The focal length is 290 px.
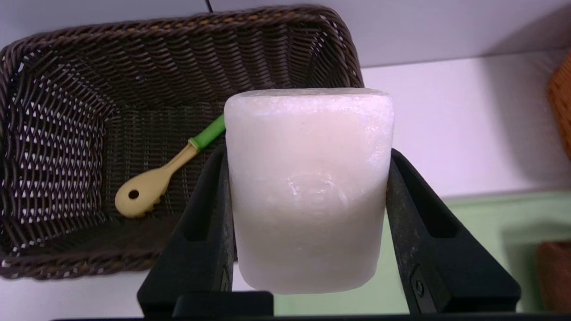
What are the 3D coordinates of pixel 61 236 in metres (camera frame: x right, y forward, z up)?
(-0.192, 0.244, -0.064)

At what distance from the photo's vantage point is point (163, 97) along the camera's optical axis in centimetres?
31.1

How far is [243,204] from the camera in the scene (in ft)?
0.383

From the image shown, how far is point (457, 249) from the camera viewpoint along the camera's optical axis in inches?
3.19

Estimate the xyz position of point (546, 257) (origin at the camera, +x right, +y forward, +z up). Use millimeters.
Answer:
(228, 248, -83)

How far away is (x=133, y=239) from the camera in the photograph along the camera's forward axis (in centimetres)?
24.1

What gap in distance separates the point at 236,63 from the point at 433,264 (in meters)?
0.251

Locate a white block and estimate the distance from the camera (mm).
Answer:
(307, 192), 112 mm

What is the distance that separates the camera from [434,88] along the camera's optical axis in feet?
1.115

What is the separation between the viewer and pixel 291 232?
0.118 metres

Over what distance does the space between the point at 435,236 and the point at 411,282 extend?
1.7cm

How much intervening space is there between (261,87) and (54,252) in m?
0.234

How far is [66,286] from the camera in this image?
29.6 cm

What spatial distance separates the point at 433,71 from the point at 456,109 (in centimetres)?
5.5

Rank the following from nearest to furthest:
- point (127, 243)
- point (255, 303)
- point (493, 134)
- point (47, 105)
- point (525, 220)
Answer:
point (255, 303) < point (127, 243) < point (47, 105) < point (525, 220) < point (493, 134)

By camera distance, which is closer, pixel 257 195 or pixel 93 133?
pixel 257 195

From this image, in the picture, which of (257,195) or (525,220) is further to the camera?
(525,220)

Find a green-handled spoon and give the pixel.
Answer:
(152, 184)

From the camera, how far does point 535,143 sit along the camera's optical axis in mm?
313
